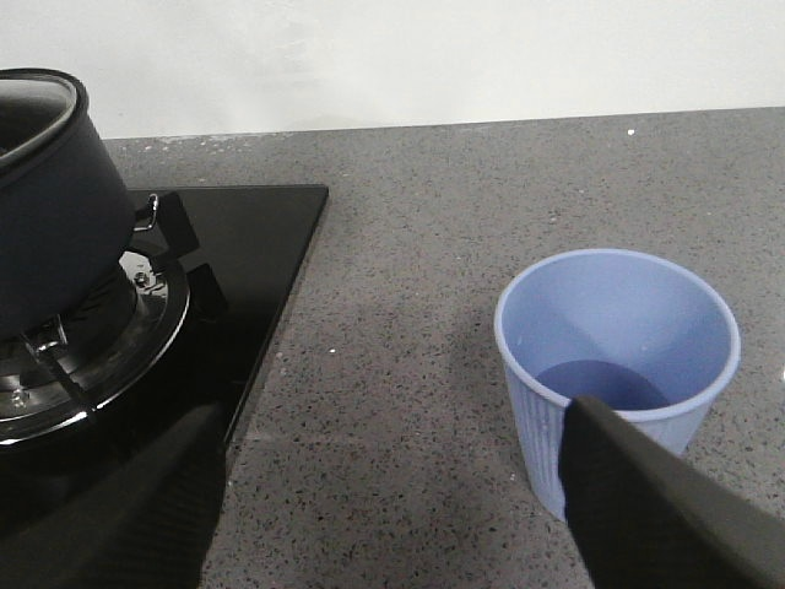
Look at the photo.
Question: The gripper must shift which way to line up with the ribbed pale cup at (617, 368), left or right? Use a full sentence.
Answer: Measured against the claw, the ribbed pale cup at (617, 368) lies right.

Question: How far ahead of the fingertips is the ribbed pale cup at (617, 368), measured along the gripper's pointing direction? No need to be exact. Use a full sentence.
Answer: In the gripper's forward direction, the gap from the tips to the ribbed pale cup at (617, 368) measures 0.14 m.

